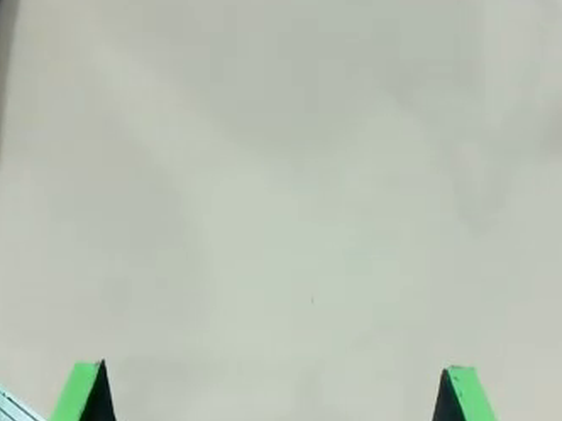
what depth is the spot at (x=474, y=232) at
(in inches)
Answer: 10.8 inches.
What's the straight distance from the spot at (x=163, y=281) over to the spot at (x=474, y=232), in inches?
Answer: 7.5 inches.
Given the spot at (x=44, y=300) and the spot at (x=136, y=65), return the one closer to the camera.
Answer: The spot at (x=136, y=65).
